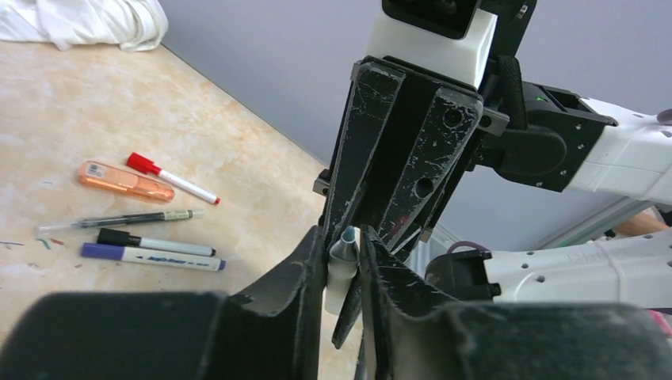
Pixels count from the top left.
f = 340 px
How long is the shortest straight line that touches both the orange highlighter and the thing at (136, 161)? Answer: 16 millimeters
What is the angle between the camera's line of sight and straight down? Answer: 57 deg
